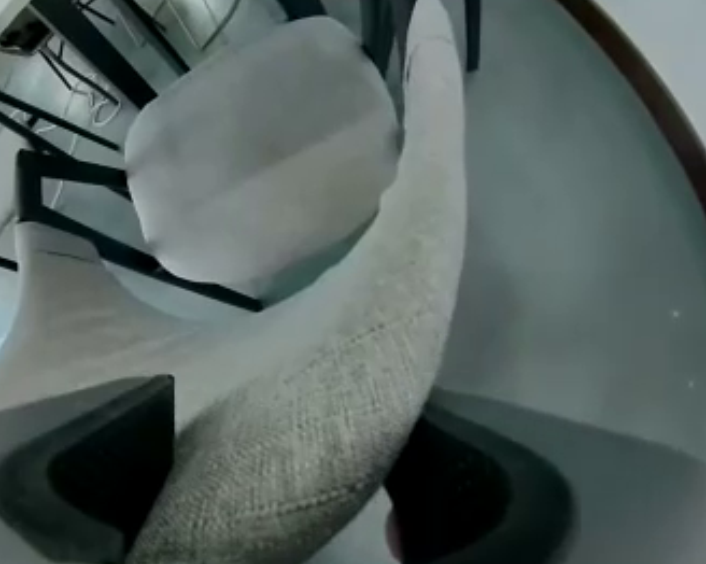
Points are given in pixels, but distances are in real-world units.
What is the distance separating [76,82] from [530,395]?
2.084 meters

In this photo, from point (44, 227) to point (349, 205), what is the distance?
34.3cm

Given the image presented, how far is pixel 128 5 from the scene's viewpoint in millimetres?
491

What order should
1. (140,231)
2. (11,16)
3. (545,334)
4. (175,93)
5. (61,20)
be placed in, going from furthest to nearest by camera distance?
(140,231) → (545,334) → (175,93) → (61,20) → (11,16)

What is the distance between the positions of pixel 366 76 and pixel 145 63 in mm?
1153

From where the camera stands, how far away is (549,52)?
2.514ft

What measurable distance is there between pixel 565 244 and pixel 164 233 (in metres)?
0.866

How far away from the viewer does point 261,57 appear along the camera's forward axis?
41.0cm

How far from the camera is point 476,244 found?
2.582ft

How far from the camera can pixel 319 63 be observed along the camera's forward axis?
0.401 meters

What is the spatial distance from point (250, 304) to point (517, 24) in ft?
3.666

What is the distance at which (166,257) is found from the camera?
422mm

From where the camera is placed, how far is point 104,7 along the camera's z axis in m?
0.917

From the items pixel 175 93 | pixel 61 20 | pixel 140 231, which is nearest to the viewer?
pixel 61 20

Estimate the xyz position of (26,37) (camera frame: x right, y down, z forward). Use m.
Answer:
(-1.041, -0.791, 0.532)

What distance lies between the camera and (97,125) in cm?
95.3

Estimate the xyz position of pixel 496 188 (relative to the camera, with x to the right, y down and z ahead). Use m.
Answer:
(0.360, -0.219, 0.783)

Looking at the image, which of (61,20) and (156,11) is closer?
(61,20)

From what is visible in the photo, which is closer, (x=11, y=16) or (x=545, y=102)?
(x=11, y=16)

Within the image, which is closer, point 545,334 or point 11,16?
point 11,16

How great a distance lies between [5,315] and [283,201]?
1553 mm

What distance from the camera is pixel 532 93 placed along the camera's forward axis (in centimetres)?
77.2

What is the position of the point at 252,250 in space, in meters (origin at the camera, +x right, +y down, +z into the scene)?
(-0.130, -0.039, 0.411)
